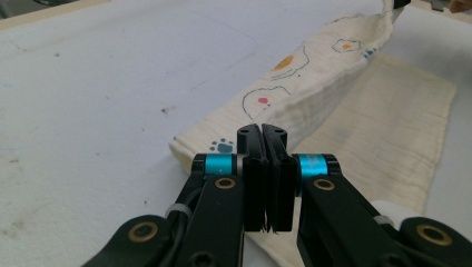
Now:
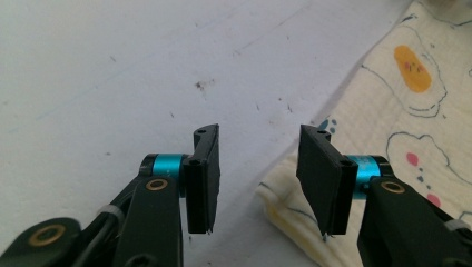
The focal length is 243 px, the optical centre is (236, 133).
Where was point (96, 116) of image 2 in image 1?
[92, 132]
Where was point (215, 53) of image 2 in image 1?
[178, 90]
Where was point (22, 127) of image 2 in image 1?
[45, 140]
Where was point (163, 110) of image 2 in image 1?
[137, 127]
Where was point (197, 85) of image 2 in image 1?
[162, 110]
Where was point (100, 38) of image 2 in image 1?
[100, 85]
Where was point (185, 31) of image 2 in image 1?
[158, 77]
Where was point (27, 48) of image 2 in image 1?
[52, 95]
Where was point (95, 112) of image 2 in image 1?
[92, 130]
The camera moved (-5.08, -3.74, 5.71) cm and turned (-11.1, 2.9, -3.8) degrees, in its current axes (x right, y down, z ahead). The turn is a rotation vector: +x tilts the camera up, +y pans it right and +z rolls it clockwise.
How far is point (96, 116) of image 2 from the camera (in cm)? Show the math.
Match in image 1: (92, 132)
Lens distortion: small
With the camera's turn undone = (92, 132) rotated by (11.1, -2.9, 3.8) degrees = (73, 73)
Shift in y = 73 − 116 = -43 px
Pixels from centre = 73 − 133 = -60 px
Depth = (focal length × move down − pixels from centre × move ahead) / shift = (243 × (-3.74) − (-60) × 5.71) / (-43) = (-908.82 − (-342.6)) / (-43) = -566.22 / (-43) = 13.2 cm
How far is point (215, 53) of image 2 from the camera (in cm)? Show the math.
Match in image 1: (178, 90)
Lens distortion: small
With the camera's turn undone = (178, 90) rotated by (11.1, -2.9, 3.8) degrees = (166, 34)
Shift in x = 166 − 215 = -49 px
Pixels from centre = 166 − 236 = -70 px
Depth = (focal length × move right − pixels from centre × move ahead) / shift = (243 × (-5.08) − (-70) × 5.71) / (-49) = (-1234.44 − (-399.7)) / (-49) = -834.74 / (-49) = 17.0 cm
